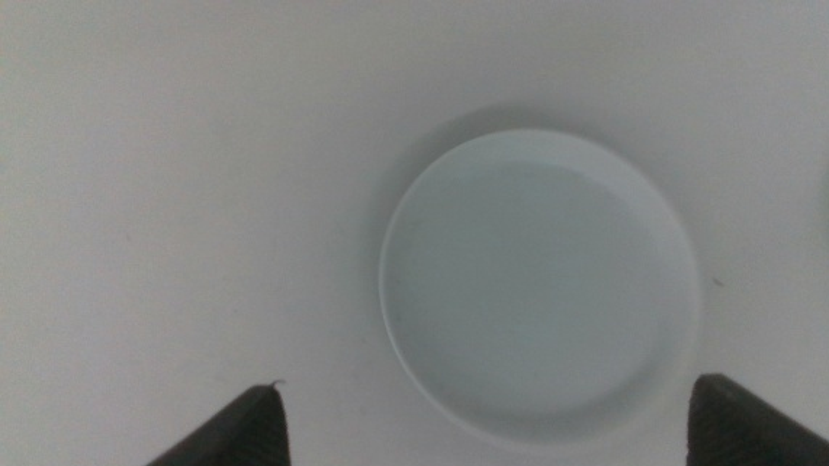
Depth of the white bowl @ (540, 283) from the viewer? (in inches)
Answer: 15.2 inches.
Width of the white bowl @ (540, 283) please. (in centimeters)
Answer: 18.5 centimeters.
